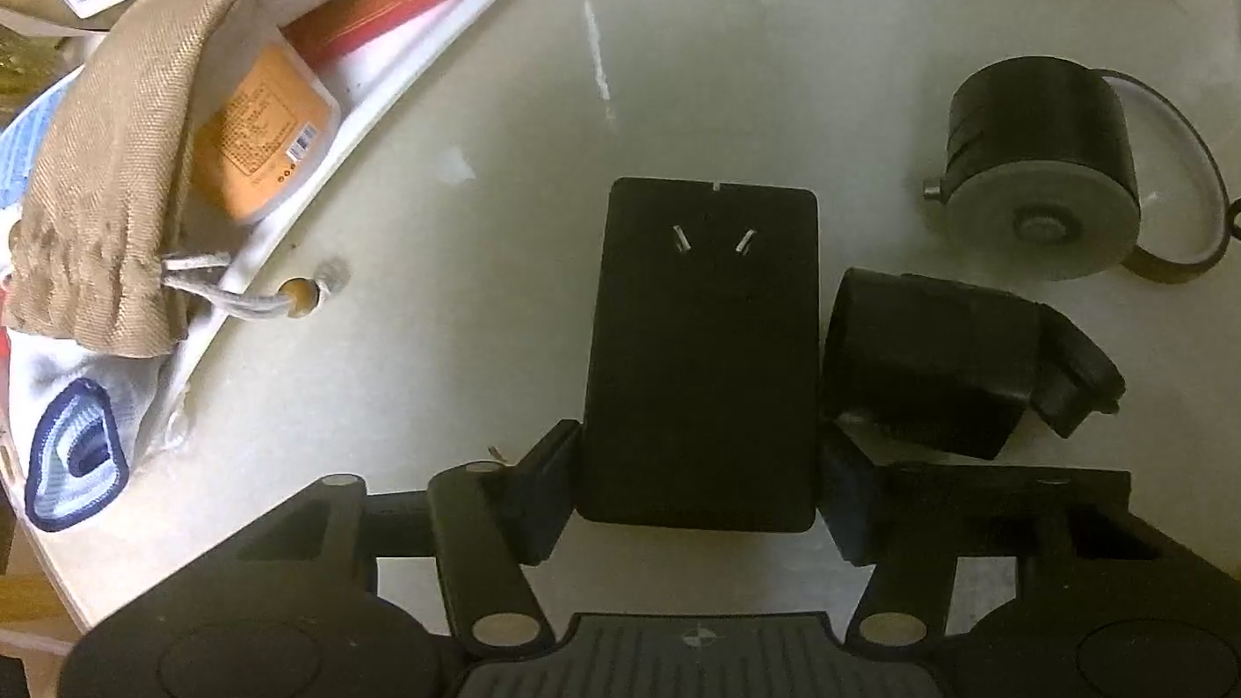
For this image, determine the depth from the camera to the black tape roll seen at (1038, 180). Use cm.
14.7 cm
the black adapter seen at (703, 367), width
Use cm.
5.2 cm
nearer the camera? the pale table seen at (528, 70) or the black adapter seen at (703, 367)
the black adapter
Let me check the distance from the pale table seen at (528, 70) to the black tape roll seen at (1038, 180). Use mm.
166 mm
